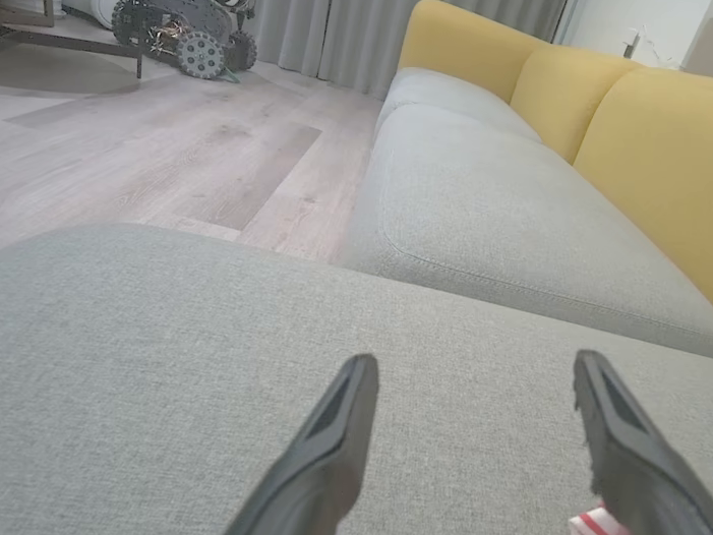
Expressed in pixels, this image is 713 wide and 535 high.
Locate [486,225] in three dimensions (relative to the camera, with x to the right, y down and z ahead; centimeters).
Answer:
(17.5, -5.9, 66.9)

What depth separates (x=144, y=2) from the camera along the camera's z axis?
2.740 m

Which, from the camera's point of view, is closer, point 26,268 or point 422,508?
point 422,508

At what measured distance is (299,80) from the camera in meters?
3.302

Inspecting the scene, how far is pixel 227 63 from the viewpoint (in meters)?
2.824

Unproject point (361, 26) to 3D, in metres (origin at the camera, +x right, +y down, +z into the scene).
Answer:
(0.051, -1.535, 3.431)

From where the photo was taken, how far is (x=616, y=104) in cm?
134.1

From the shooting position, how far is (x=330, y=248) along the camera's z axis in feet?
4.347

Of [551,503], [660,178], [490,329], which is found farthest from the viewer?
[660,178]

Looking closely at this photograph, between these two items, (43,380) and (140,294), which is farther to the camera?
(140,294)

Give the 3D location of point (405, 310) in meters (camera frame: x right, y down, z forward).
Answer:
(0.038, 0.034, 0.397)

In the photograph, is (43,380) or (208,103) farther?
(208,103)

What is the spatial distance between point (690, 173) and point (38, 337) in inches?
41.40

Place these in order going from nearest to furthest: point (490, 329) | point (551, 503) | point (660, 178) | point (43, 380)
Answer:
point (551, 503) < point (43, 380) < point (490, 329) < point (660, 178)

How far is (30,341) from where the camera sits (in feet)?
0.969

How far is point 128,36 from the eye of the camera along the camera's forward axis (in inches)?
108.29

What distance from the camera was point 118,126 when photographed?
175.8 cm

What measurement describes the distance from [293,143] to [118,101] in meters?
0.583

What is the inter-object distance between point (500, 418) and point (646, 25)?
226.3cm

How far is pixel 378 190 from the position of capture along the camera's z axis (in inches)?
31.33

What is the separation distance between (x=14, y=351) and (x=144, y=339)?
58 mm

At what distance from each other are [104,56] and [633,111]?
224.4 cm

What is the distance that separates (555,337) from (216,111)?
2.037 meters
